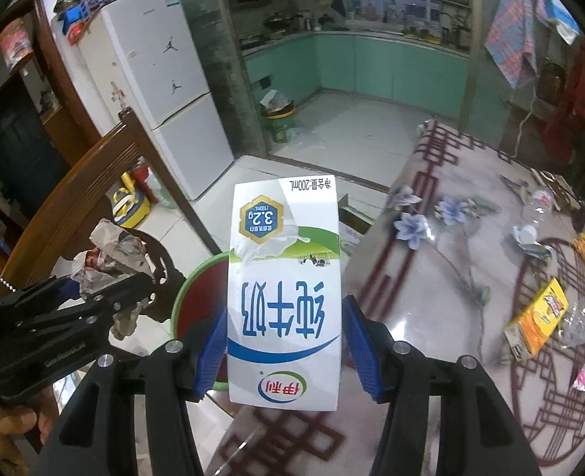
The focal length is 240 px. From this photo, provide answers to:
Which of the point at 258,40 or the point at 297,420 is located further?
the point at 258,40

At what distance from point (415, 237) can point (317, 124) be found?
190.9 centimetres

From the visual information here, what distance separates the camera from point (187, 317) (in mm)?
425

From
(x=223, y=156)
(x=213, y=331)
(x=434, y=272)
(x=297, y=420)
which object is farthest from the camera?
(x=223, y=156)

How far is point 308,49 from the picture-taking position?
191.5 centimetres

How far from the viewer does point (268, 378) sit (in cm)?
9.3

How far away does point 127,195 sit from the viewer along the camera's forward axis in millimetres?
1475

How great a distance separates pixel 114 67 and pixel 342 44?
6.847 ft

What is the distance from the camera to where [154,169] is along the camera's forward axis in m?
0.405

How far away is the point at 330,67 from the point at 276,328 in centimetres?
281.4

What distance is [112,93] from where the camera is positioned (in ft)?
3.141

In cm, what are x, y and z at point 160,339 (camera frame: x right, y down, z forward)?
(-67.4, 52.0, 103.1)

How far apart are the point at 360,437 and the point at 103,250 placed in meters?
0.292

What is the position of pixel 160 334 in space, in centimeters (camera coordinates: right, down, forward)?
(-68.2, 50.0, 104.7)

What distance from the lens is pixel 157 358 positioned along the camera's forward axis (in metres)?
0.065

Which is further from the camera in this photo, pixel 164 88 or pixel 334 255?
pixel 164 88

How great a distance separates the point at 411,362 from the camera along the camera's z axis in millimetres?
65

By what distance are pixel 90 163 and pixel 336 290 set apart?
44.5 centimetres

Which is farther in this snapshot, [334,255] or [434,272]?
[434,272]

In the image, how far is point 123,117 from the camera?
12.77 inches

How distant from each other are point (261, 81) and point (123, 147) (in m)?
1.683

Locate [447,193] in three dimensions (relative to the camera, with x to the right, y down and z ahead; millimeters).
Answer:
(272, -78, 358)

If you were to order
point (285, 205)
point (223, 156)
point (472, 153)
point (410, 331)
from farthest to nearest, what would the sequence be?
point (223, 156)
point (472, 153)
point (410, 331)
point (285, 205)
